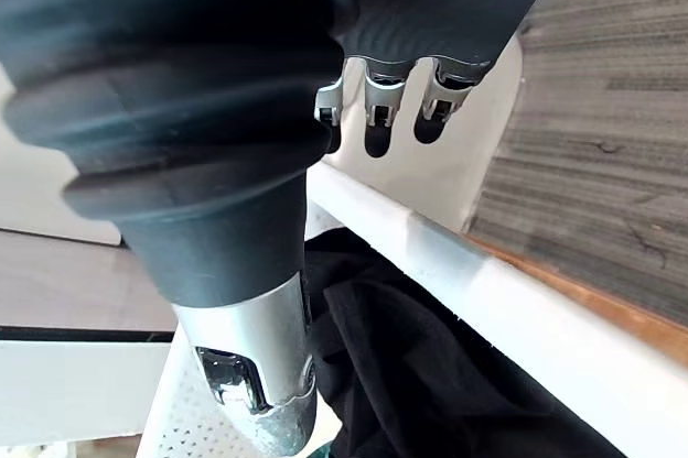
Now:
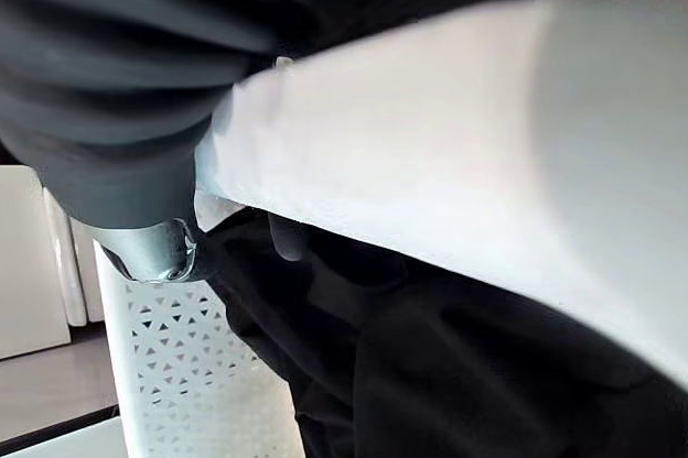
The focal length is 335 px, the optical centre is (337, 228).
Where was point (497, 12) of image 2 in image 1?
out of view
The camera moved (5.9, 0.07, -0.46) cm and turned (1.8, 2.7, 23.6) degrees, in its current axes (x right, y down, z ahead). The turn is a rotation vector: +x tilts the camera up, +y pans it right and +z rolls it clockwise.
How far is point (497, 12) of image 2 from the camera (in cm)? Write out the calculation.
Same point in image 1: out of view, so can't triangulate
Estimated depth ≈ 3.9 cm
